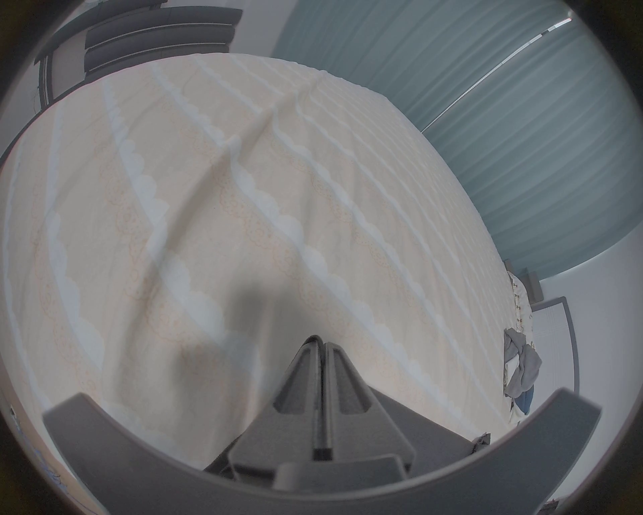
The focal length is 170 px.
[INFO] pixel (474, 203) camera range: 103 cm.
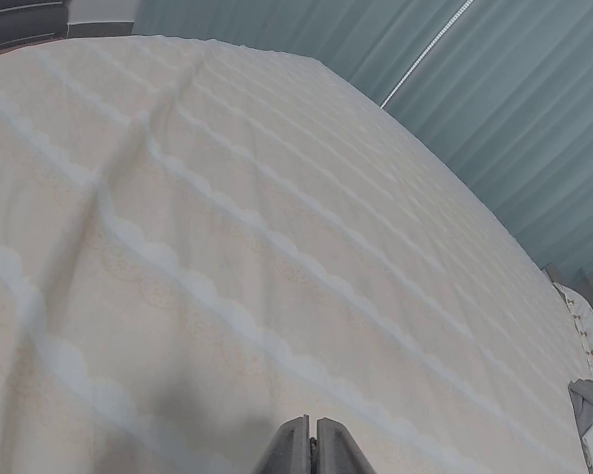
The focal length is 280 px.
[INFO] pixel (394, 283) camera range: 26 cm.
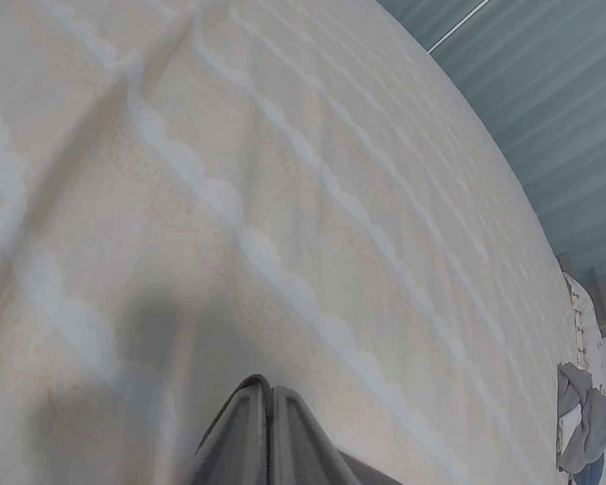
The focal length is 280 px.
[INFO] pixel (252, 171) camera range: 14 cm.
